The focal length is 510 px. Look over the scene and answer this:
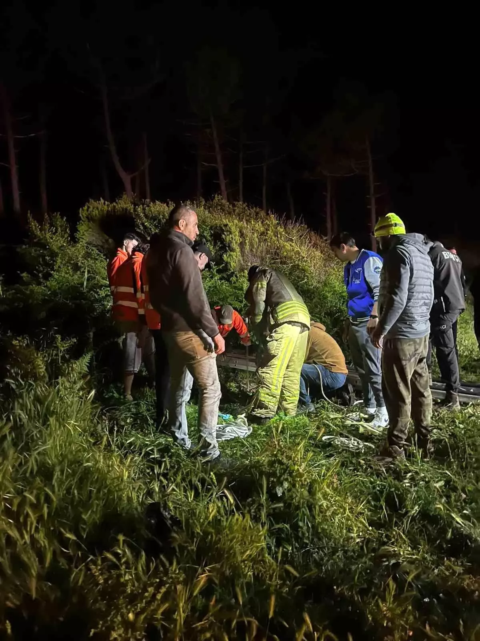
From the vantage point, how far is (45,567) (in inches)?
99.6

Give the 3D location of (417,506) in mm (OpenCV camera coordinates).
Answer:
(1106, 1158, 3186)

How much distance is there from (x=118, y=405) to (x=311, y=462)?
224cm

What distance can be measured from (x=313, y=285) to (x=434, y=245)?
3.53 meters

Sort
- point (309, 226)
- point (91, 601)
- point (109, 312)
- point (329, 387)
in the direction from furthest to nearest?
point (309, 226)
point (109, 312)
point (329, 387)
point (91, 601)

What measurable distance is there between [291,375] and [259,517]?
2.02 meters

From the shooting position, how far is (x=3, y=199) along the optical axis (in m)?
18.6

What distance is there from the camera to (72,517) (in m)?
2.85

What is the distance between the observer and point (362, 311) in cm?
491

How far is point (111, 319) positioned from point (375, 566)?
171 inches

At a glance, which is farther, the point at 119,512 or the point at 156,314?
the point at 156,314

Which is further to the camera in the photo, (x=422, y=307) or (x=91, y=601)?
(x=422, y=307)

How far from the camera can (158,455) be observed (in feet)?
12.7

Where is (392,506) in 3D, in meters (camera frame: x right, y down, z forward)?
(1.00, 1.21, 3.35)

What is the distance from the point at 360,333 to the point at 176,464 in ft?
7.39

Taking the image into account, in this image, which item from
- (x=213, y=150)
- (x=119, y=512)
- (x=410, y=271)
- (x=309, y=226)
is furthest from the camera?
(x=309, y=226)

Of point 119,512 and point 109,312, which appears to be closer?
point 119,512

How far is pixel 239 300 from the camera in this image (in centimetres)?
805

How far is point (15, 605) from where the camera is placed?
2.30m

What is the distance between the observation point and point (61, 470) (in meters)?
3.25

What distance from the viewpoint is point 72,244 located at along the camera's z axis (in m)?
8.28

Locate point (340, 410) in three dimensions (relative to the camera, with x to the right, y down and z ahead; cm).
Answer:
(101, 90, 517)

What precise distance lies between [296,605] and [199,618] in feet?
1.50
